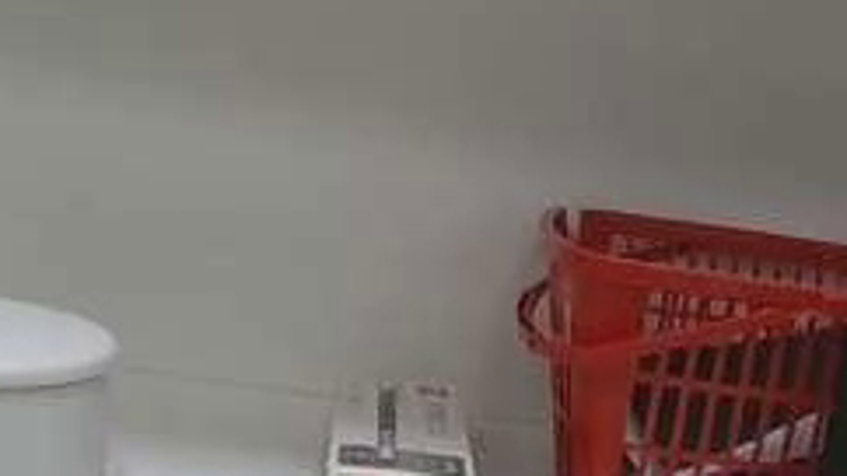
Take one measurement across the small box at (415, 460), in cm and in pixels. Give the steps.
Actual size ≈ 6.0 cm
Edges: (327, 460), (474, 460)
Size in pixels = 474 − 327 = 147 px
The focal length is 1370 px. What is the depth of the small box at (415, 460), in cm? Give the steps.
Depth = focal length × actual size ÷ size in pixels = 1370 × 6.0 ÷ 147 = 55.9 cm
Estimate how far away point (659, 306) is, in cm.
52.7
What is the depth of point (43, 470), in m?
0.330
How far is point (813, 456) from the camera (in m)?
0.546
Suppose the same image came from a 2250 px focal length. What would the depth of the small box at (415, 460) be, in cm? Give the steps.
Depth = focal length × actual size ÷ size in pixels = 2250 × 6.0 ÷ 147 = 91.8 cm
